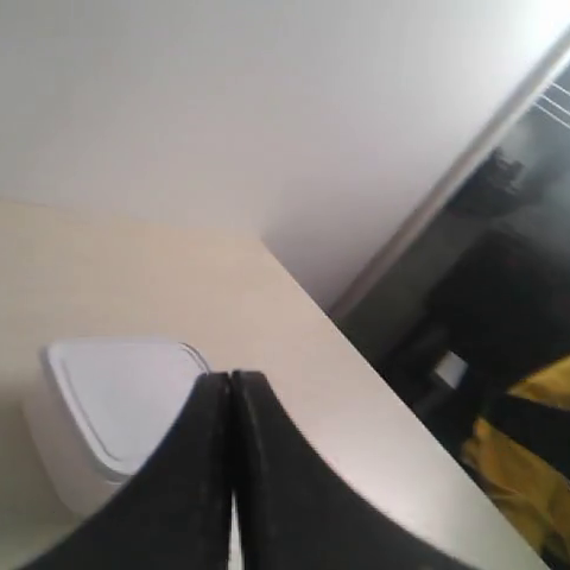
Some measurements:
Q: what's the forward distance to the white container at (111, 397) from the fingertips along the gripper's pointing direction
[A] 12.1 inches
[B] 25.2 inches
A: [A]
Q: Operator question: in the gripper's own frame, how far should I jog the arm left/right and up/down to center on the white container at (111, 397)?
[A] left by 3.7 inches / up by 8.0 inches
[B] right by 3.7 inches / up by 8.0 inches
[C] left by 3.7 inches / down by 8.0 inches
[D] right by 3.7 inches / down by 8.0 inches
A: [C]
